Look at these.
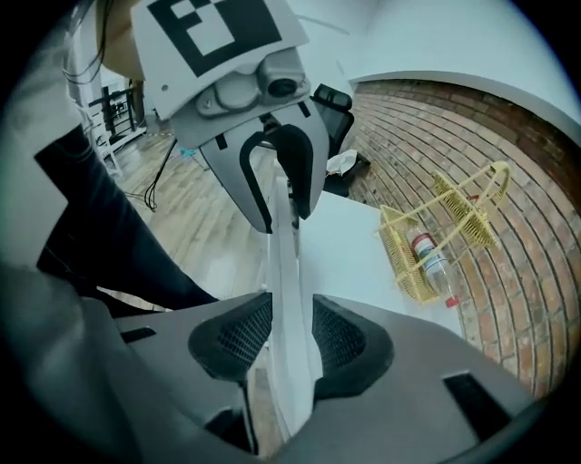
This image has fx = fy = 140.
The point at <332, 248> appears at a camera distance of 27.4 cm.
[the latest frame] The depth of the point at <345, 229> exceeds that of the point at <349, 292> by 9.8 cm.
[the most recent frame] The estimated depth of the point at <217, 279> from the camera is 81.6 cm.
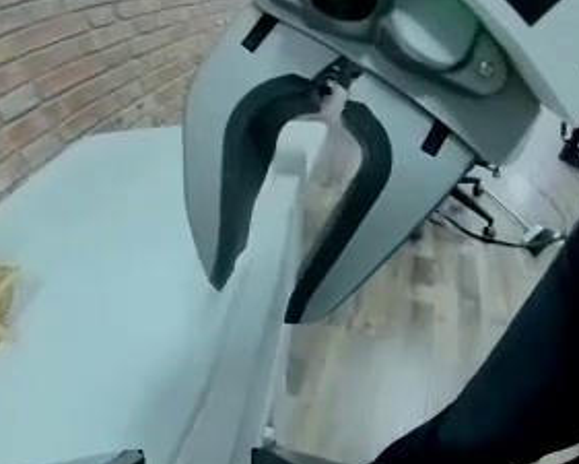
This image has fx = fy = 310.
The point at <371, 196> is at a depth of 11.8 cm.
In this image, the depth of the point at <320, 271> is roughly 12.9 cm.
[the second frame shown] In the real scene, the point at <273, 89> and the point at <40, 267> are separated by 36.7 cm, point to point.
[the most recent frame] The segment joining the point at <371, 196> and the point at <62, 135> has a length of 78.5 cm.
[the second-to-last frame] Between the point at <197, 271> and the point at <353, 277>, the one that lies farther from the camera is the point at <197, 271>.
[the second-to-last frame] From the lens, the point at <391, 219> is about 33.4 cm away.
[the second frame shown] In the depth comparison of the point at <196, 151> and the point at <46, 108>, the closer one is the point at <196, 151>.
